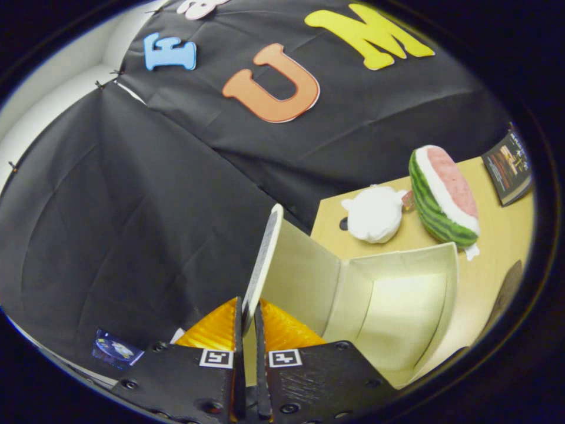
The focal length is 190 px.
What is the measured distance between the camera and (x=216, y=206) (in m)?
0.826

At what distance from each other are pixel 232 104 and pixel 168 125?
371mm

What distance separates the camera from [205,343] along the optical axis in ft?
0.215

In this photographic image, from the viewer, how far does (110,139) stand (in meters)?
0.556

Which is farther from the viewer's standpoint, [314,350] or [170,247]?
[170,247]

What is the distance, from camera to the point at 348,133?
0.597 metres

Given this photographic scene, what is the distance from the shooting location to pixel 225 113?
670 millimetres

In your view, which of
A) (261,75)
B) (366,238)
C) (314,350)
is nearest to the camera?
(314,350)

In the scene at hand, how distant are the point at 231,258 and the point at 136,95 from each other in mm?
1199

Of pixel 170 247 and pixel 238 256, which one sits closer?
pixel 170 247

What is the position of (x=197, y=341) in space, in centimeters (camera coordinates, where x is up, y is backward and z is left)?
(-7.5, -6.6, 3.9)

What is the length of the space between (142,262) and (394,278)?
2.971ft

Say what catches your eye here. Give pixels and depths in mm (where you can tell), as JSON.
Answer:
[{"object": "white plush toy", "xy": [374, 213], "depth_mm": 420}, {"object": "dark booklet", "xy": [509, 165]}, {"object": "light wooden table", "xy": [497, 236]}, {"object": "watermelon-slice plush", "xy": [442, 195]}, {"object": "cream box", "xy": [396, 306]}]

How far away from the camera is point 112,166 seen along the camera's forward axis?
0.574m

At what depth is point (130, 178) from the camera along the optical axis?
24.78 inches

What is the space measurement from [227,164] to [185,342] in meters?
0.883

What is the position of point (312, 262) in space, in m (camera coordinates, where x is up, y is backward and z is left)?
(-0.063, -0.200, -0.034)

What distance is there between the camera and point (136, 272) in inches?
24.09
